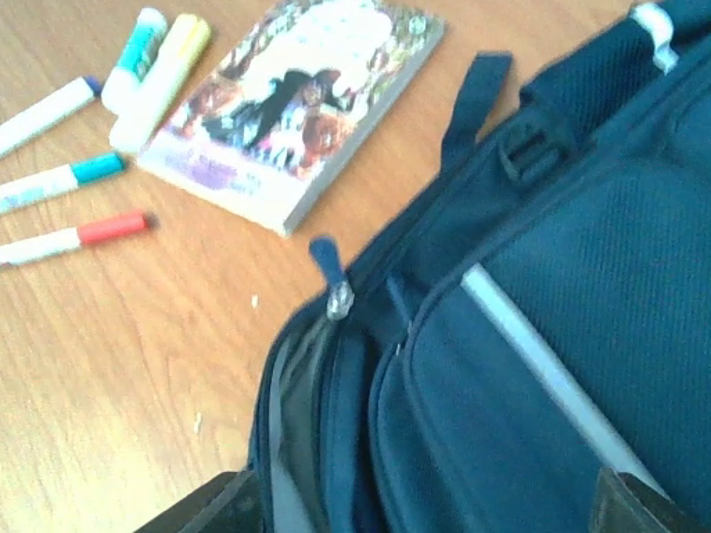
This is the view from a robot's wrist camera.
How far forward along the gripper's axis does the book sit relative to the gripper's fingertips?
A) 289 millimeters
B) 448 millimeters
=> A
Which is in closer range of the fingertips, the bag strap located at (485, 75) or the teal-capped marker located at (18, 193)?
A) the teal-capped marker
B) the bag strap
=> B
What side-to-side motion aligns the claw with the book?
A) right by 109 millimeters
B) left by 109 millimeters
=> B
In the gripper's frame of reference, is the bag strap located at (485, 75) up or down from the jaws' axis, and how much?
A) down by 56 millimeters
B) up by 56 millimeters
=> B
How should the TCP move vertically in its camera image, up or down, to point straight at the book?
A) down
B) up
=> B
